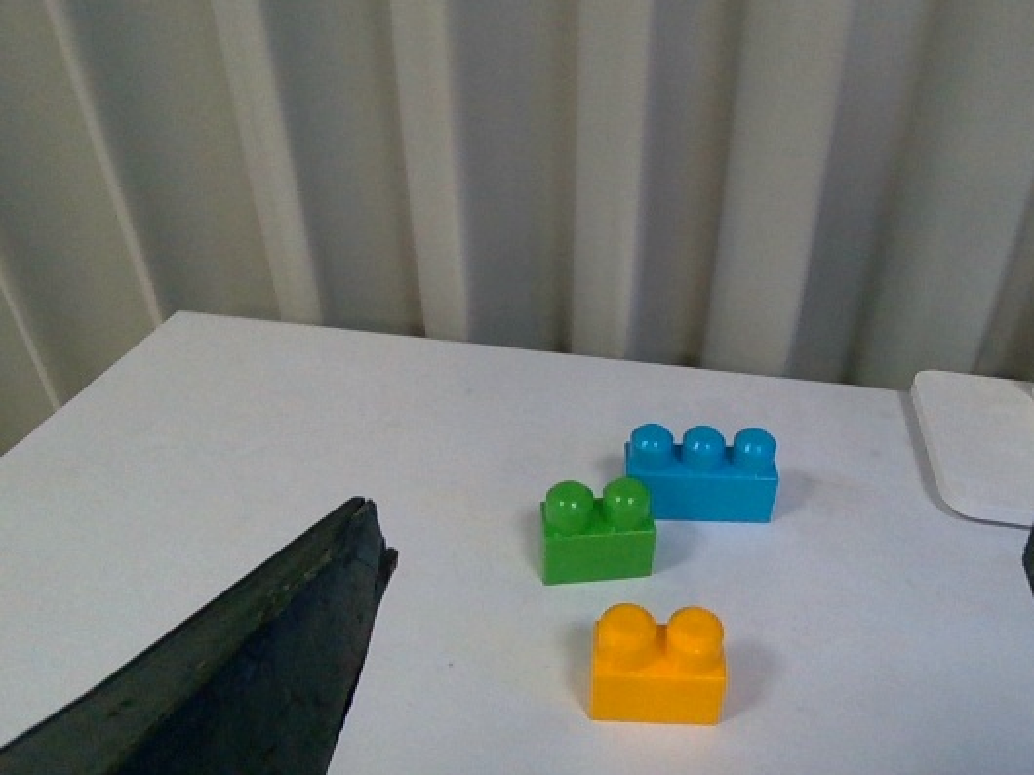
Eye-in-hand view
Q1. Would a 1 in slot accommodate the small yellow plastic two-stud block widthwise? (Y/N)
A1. N

